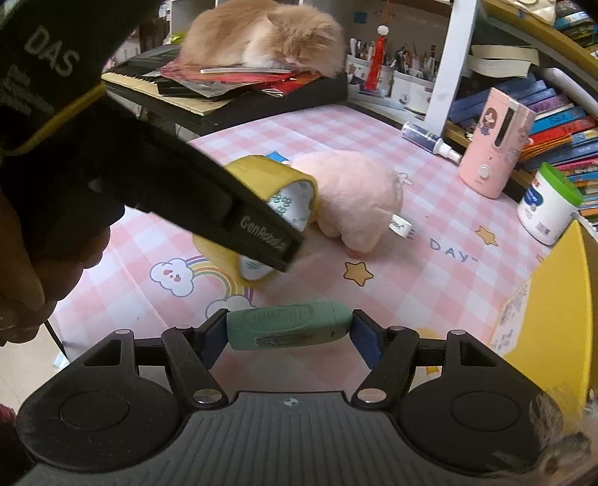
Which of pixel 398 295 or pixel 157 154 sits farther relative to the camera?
pixel 398 295

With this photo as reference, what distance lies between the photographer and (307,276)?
22.4cm

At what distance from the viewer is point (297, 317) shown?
0.123 m

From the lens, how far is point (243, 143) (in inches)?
14.68

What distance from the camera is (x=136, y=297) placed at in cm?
19.3

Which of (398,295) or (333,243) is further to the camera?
(333,243)

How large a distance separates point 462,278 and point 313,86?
1.452 ft

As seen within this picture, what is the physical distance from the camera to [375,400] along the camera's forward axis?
54 millimetres

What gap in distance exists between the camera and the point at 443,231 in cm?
28.4

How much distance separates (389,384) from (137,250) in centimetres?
23.1

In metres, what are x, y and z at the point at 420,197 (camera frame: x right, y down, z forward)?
(0.168, -0.064, 0.324)

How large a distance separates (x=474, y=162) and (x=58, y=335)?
545 mm

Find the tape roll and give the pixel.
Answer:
(288,202)

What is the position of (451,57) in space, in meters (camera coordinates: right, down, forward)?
(0.282, -0.329, 0.335)

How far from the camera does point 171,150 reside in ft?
0.260

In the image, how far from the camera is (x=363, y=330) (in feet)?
0.369

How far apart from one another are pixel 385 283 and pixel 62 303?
0.278 m

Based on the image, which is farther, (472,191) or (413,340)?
(472,191)
